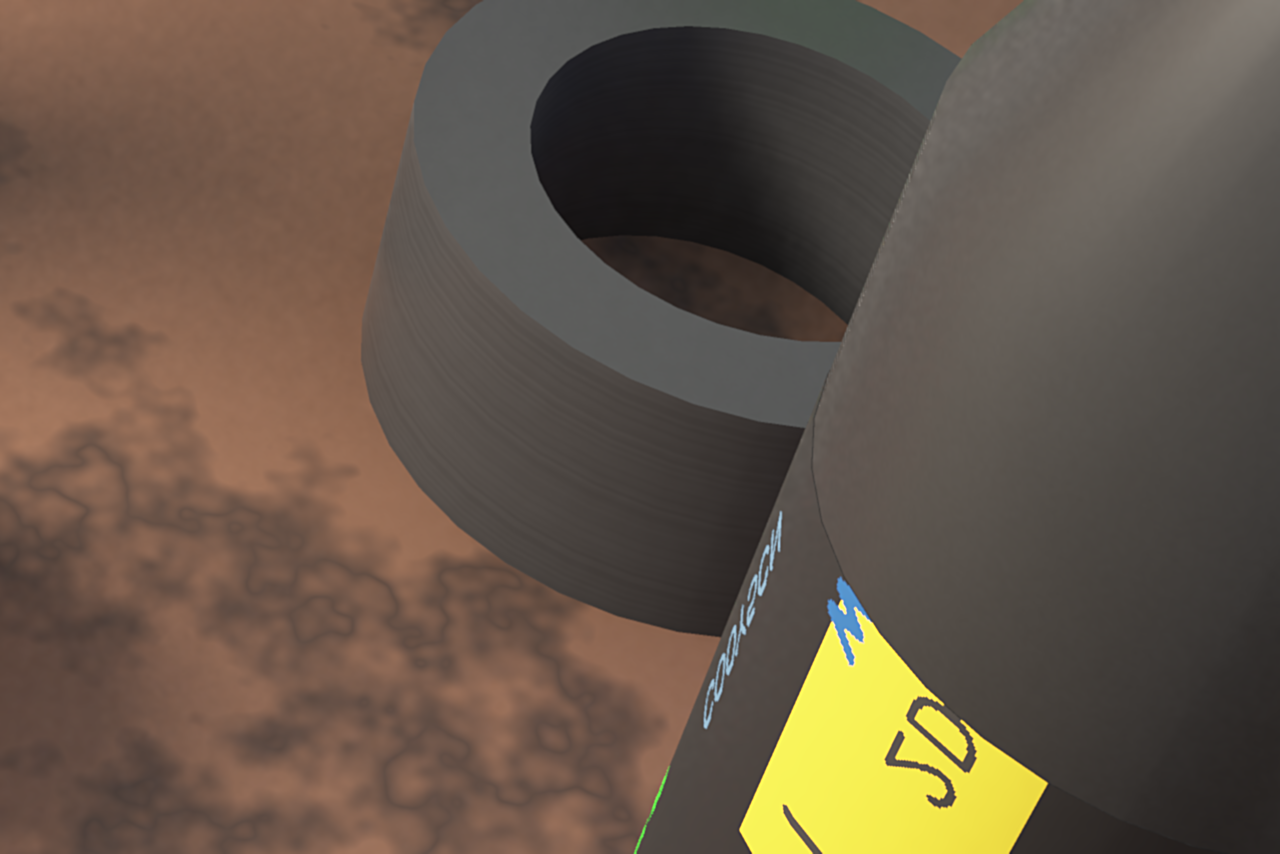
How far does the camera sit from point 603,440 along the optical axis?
1.390 feet

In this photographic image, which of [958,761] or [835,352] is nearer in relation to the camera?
[958,761]

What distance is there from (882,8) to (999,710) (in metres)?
0.361

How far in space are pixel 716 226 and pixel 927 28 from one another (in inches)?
3.71

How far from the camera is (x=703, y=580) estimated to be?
1.439ft

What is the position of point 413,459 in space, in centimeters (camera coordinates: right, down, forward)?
(-3.6, 0.5, 45.5)

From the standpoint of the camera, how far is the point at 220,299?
1.558ft

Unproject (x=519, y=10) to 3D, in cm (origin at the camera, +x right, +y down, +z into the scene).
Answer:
(-2.0, -6.9, 47.0)

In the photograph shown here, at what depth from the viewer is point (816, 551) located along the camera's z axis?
0.256 meters

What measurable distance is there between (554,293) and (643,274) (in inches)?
3.30

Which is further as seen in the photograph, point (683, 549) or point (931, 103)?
point (931, 103)

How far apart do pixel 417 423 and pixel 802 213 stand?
3.61 inches

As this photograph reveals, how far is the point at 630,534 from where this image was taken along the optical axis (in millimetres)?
434

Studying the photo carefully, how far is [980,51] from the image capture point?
0.242 metres

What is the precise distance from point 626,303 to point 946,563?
19.3 centimetres

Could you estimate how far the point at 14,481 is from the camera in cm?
43.6

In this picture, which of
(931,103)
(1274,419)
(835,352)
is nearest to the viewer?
(1274,419)

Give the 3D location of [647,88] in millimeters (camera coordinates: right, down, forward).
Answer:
(1, -58, 486)

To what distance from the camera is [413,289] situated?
1.453 feet

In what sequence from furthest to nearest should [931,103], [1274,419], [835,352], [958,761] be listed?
[931,103] > [835,352] > [958,761] > [1274,419]

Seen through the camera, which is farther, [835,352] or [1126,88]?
[835,352]

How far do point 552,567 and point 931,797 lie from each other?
0.199m

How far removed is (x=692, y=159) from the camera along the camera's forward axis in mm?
501
